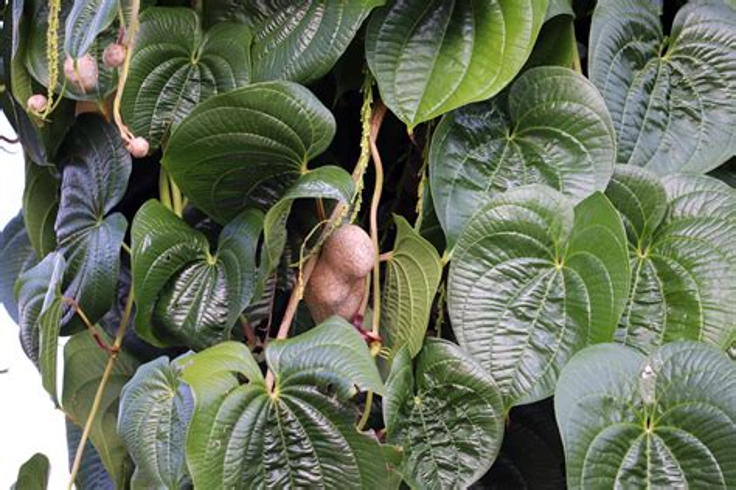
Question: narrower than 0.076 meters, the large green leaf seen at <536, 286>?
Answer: no

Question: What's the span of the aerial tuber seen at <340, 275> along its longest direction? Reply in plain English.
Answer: At its longest, the aerial tuber seen at <340, 275> measures roughly 0.08 meters.

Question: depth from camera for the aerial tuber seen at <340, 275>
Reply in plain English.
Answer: From the lens, the aerial tuber seen at <340, 275> is about 1.27 meters away.

